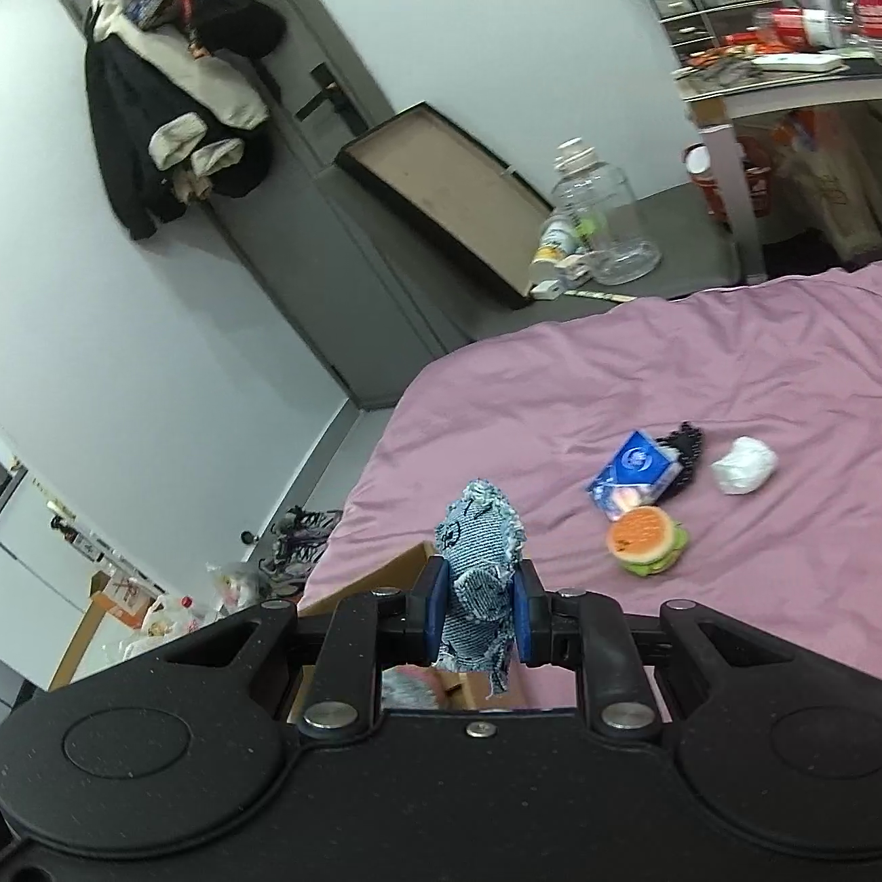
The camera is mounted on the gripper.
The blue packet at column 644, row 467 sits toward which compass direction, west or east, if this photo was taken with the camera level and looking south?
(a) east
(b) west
(b)

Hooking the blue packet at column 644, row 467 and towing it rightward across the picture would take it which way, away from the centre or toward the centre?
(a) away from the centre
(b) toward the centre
(a)

